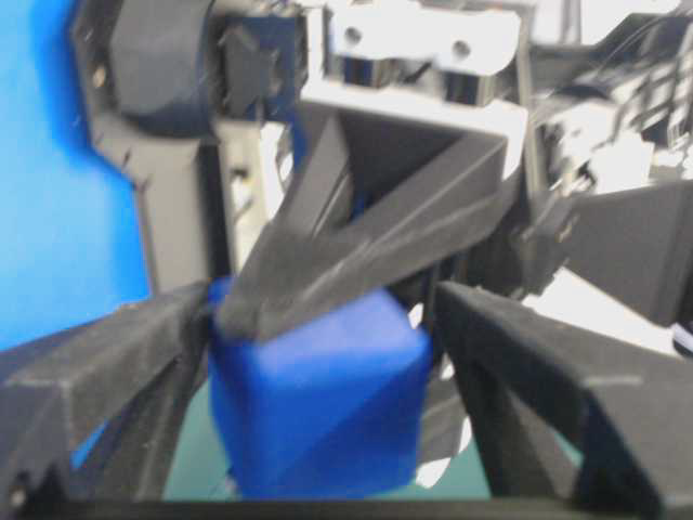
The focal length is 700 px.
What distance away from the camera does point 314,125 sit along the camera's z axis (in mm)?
187

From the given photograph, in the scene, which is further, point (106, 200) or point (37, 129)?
point (106, 200)

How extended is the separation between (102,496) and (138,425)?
1.5 cm

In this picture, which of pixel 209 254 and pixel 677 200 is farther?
pixel 209 254

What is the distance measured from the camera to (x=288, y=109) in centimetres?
54.5

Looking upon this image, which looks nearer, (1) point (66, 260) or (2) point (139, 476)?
(2) point (139, 476)

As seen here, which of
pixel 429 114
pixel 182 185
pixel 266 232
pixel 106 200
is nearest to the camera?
pixel 266 232

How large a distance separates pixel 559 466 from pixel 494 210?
8.5 centimetres

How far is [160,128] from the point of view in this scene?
1.801 ft

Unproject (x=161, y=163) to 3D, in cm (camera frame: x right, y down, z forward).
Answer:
(-15.3, -9.0, 59.8)

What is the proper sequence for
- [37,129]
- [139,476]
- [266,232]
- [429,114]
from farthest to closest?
[37,129] → [429,114] → [266,232] → [139,476]

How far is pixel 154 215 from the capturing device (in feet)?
2.051

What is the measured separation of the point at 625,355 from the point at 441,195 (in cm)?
7.5

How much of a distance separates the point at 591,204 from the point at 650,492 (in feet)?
0.567

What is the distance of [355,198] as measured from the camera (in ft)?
0.635

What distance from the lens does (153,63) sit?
51.4 centimetres

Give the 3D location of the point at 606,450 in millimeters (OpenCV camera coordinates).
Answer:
(32, 22, 85)

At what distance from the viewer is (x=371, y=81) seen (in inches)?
7.64

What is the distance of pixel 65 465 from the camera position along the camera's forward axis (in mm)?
90

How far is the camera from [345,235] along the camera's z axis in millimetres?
155

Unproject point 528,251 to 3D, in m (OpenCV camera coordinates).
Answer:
(0.058, -0.005, 0.219)

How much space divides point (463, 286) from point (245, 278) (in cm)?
4.8

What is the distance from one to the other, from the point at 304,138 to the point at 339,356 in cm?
7.4
